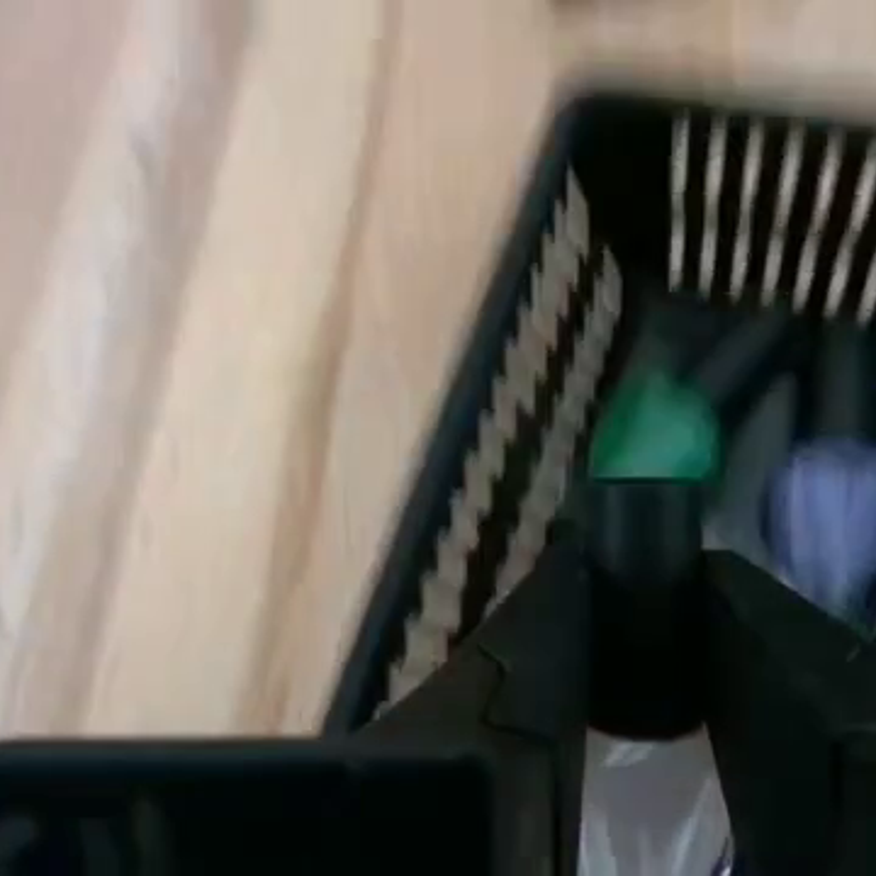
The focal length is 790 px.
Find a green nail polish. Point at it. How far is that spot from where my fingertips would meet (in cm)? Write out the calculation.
Where the fingertips would meet: at (630, 578), depth ~ 10.9 cm
Green nail polish: at (655, 436), depth ~ 16.3 cm
Forward = object depth - fingertip depth = 16.3 - 10.9 = 5.4 cm
Right of the fingertips ~ 1.1 cm
Down from the fingertips ~ -2.0 cm
Straight-line distance = sqrt(forward**2 + right**2 + down**2) = sqrt(5.4**2 + 1.1**2 + (-2.0)**2) = 5.9 cm
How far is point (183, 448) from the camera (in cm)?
19.2
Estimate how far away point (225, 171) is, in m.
0.221
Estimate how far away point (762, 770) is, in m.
0.075
